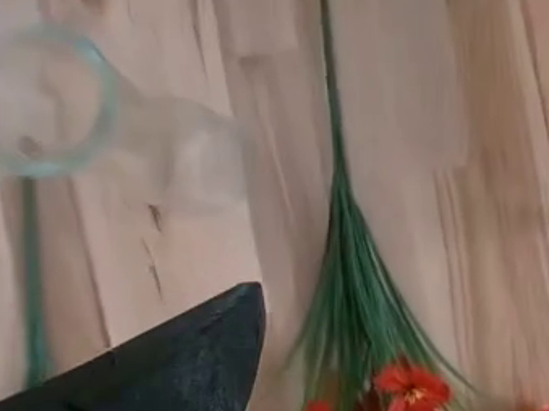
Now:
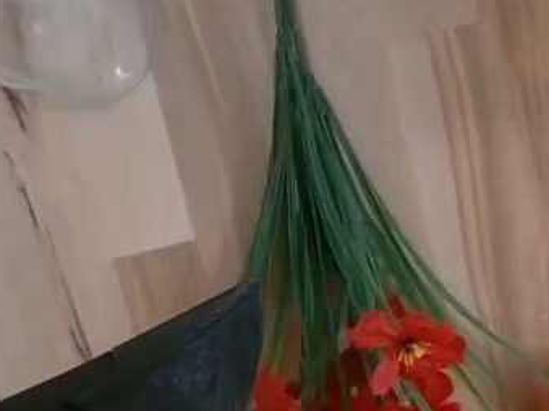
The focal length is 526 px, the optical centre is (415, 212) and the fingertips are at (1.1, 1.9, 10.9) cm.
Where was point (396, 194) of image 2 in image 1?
[407, 284]
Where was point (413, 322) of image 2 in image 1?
[415, 374]
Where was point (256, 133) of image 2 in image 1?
[315, 238]
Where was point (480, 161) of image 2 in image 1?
[466, 261]
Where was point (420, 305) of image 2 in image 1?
[420, 362]
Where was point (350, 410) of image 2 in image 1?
out of view
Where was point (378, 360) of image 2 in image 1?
[390, 398]
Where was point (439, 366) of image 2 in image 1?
[432, 406]
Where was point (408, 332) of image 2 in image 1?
[412, 381]
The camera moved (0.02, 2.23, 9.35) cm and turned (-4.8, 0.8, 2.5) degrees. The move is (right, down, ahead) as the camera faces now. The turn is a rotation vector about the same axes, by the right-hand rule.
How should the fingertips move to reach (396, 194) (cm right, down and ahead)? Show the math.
In image 1: (407, 284)
Lens distortion: small
Without the rotation = (407, 284) rotated by (4.8, -0.8, -2.5) degrees = (402, 240)
Disparity in y = 240 - 194 = 46 px
Pixels from centre = 240 - 212 = 28 px
Depth = (focal length · move down - pixels from centre · move ahead) / disparity = (526 · 2.23 - 28 · 9.35) / 46 = (1172.98 - 261.8) / 46 = 911.18 / 46 = 19.8 cm
Right of the camera = (x - centre x) · depth / focal length = (396 - 415) · 19.8 / 526 = -0.7 cm
Down from the camera = (y - centre y) · depth / focal length = (194 - 212) · 19.8 / 526 = -0.7 cm
From the fingertips = (right, down, depth) - fingertips = (-0.7, -0.7, 19.8) - (1.1, 1.9, 10.9) = (-1.8, -2.6, 8.9) cm
Is that point where the fingertips would close? no
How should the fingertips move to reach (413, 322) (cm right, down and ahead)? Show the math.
In image 1: (415, 374)
Lens distortion: small
Without the rotation = (415, 374) rotated by (4.8, -0.8, -2.5) degrees = (414, 327)
Disparity in y = 327 - 322 = 5 px, too small to triangulate
Depth ≈ 16.7 cm
Right of the camera = (x - centre x) · depth / focal length = (413 - 415) · 16.7 / 526 = -0.1 cm
Down from the camera = (y - centre y) · depth / focal length = (322 - 212) · 16.7 / 526 = 3.5 cm
From the fingertips = (right, down, depth) - fingertips = (-0.1, 3.5, 16.7) - (1.1, 1.9, 10.9) = (-1.2, 1.6, 5.8) cm
Is that point where the fingertips would close? no
